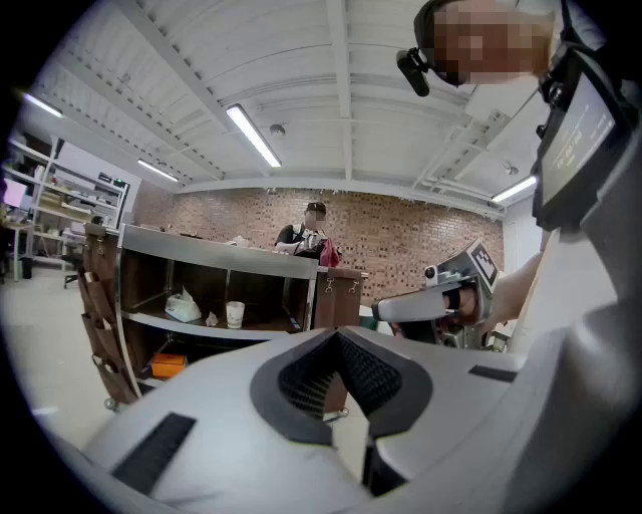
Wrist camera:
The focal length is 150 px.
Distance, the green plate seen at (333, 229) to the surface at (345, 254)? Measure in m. not in the image
How much farther into the scene does the surface at (192, 187) lie than the surface at (431, 169)? Measure in m. 1.19 meters
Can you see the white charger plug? no
i need the depth for the surface at (240, 234)
Measure in m. 2.68 meters
Find a brick wall and give the pixel. (401, 241)
